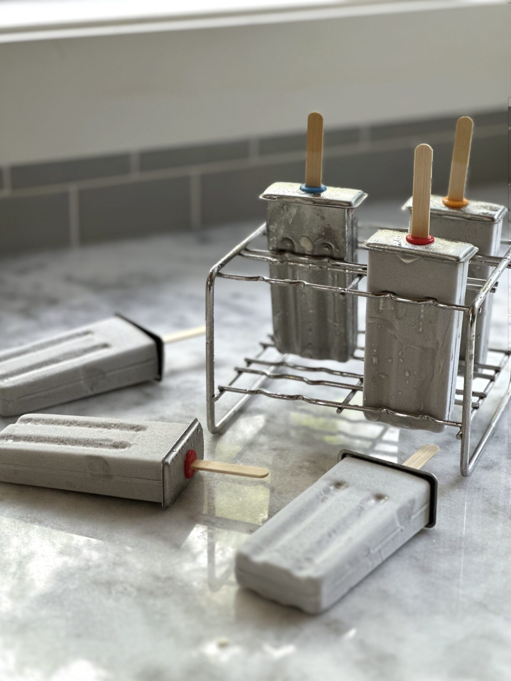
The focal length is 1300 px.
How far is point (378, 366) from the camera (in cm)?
84.0
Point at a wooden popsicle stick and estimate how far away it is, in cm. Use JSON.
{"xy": [421, 191], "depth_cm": 79.7}
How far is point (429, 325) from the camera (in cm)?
81.2
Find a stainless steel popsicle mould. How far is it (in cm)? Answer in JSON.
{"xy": [413, 329], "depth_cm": 81.7}
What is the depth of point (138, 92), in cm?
117.7
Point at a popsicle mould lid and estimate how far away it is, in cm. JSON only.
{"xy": [422, 251], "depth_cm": 79.1}
